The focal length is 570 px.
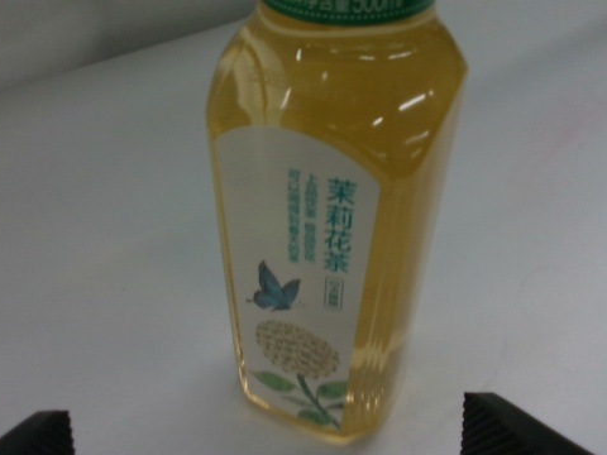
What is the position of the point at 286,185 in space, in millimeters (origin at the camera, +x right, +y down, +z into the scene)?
(-4, -10, 134)

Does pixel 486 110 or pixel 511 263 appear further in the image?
pixel 486 110

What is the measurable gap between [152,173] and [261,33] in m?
0.139

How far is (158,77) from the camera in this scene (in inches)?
13.13

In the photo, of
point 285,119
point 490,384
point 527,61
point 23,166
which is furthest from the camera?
point 527,61

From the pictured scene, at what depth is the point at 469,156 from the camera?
11.30 inches

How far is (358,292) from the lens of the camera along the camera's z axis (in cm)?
15.7

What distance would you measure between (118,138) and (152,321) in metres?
0.121

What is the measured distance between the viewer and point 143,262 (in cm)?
24.3

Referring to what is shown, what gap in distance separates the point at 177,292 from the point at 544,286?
147mm

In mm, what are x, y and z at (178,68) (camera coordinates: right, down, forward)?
(-74, -94, 338)

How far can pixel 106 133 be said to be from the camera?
30.4 centimetres

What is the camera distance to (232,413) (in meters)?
0.197

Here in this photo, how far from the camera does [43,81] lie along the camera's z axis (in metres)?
0.333

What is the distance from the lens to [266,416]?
196 mm

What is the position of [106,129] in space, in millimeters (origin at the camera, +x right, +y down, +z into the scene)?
(-106, -53, 306)

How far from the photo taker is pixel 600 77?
330 mm

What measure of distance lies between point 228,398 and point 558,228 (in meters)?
0.157

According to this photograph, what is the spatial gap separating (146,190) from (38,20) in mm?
165

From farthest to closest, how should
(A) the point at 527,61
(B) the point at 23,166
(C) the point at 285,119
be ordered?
(A) the point at 527,61 → (B) the point at 23,166 → (C) the point at 285,119

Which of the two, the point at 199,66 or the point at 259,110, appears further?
the point at 199,66

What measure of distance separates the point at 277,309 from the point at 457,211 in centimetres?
13.3

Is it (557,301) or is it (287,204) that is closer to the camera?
(287,204)
